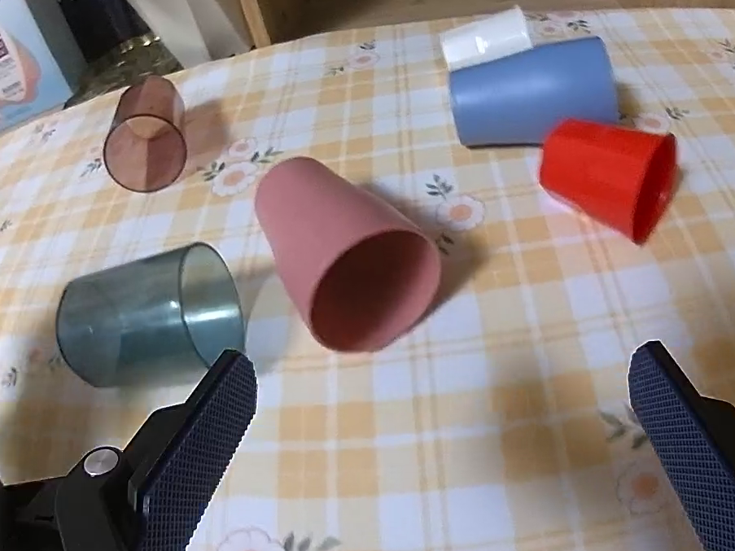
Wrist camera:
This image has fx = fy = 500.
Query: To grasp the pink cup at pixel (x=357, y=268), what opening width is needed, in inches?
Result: 2.4 inches
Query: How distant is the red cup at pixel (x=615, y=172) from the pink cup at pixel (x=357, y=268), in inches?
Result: 5.8 inches
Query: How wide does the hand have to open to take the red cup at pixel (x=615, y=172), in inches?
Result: 2.1 inches
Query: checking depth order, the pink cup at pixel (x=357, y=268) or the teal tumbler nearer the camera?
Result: the teal tumbler
